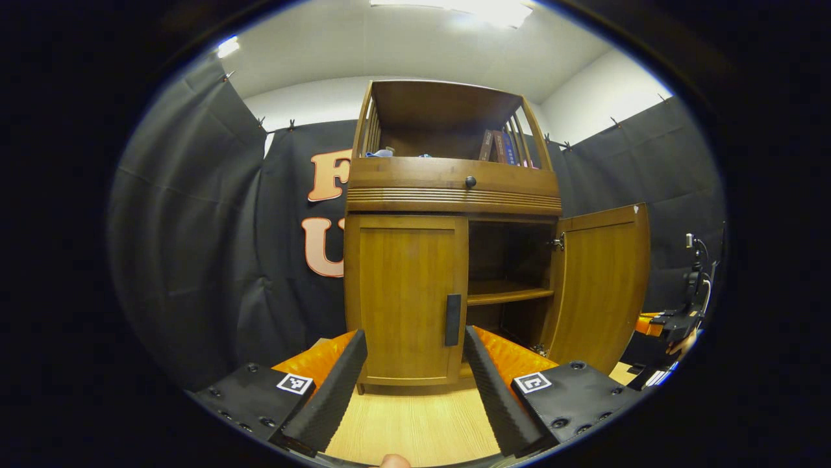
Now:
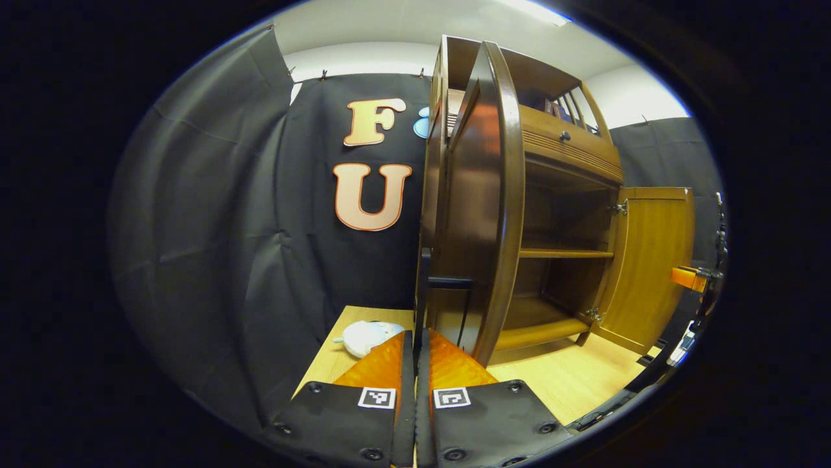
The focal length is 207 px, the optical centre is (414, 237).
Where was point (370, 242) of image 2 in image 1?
[336, 285]
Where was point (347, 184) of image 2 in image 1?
[313, 236]
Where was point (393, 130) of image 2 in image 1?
[350, 182]
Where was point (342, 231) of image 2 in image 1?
[313, 277]
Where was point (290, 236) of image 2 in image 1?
[271, 280]
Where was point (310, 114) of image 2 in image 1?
[281, 167]
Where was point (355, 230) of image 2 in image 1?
[323, 276]
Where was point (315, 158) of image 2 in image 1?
[288, 212]
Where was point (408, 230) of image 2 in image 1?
hidden
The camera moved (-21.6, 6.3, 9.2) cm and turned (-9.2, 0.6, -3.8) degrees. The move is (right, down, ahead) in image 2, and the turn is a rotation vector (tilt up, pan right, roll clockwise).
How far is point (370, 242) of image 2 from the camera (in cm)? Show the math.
In image 1: (336, 285)
Lens distortion: too large to triangulate
Depth ≈ 90.0 cm
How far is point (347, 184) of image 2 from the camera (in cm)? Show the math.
In image 1: (313, 236)
Lens distortion: too large to triangulate
Depth ≈ 84.2 cm
